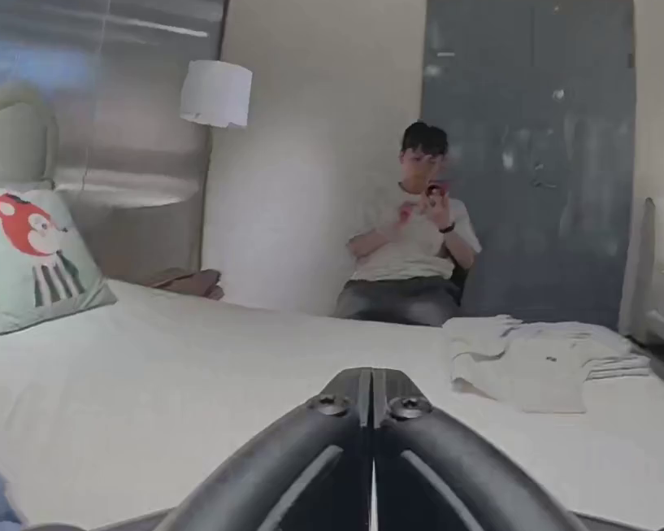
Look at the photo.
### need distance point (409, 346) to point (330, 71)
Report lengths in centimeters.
roughly 219.1 cm

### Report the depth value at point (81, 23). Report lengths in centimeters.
I'd estimate 161.6 cm.

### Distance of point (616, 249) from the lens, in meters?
It's 2.624 m away.

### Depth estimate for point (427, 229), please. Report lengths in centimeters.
181.7 cm or so.

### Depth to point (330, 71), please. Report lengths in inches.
That's 109.3 in.

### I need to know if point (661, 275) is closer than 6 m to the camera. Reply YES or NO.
YES

